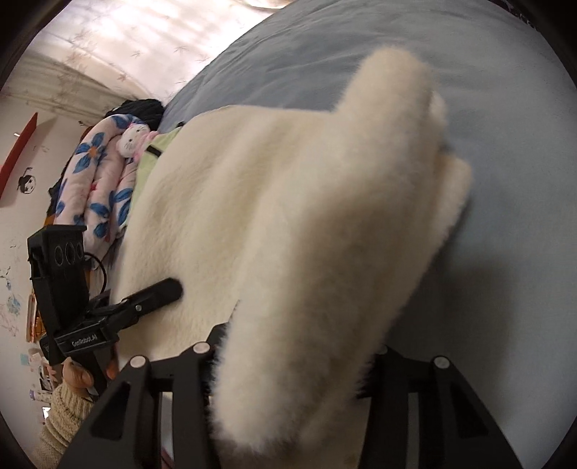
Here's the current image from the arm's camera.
- the spot at x=299, y=105 camera range (centimeters): 25.5
- Euclidean the spot at x=165, y=320–the spot at x=152, y=294 (centimeters): 2.3
- depth of the spot at x=468, y=236 (centimeters): 11.6
- the spot at x=119, y=294 camera depth (centimeters): 16.3
- the spot at x=330, y=99 compared to the spot at x=152, y=294, nearer: spot at x=152, y=294
- distance from camera to the spot at x=165, y=320 (centimeters): 14.8
- the spot at x=442, y=335 range from camera (centimeters): 11.1
- the spot at x=299, y=105 to the spot at x=119, y=294 straight line (centimeters): 30.9
